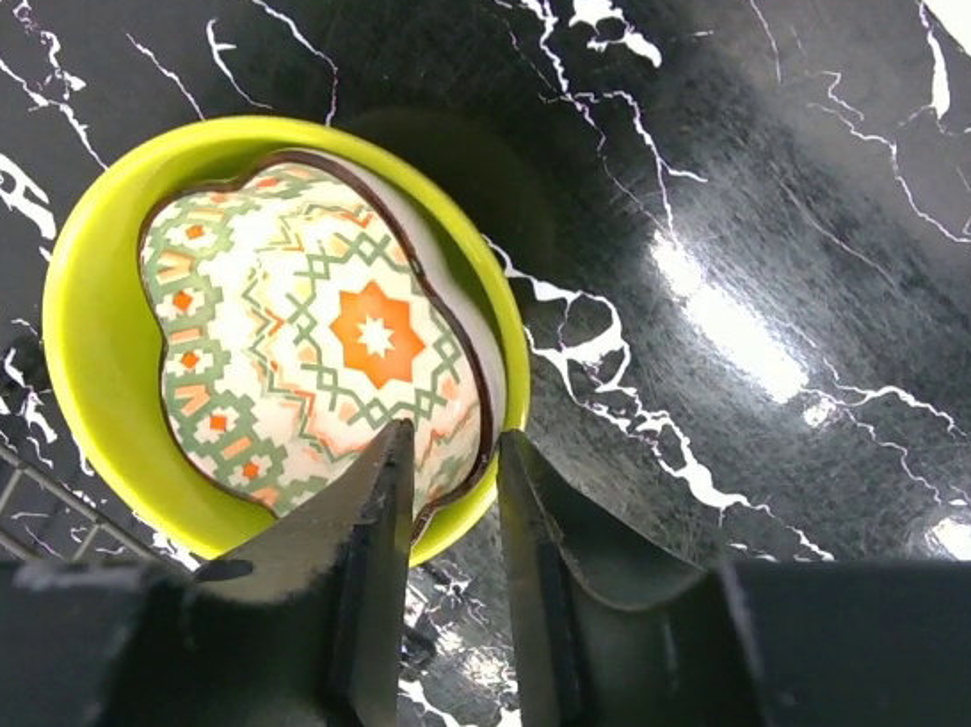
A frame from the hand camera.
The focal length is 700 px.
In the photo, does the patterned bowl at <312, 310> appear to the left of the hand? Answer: Yes.
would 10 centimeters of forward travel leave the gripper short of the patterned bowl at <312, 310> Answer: No.
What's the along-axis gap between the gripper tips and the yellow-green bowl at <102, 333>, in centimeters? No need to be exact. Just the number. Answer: 3
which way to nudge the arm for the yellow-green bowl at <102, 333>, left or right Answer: left
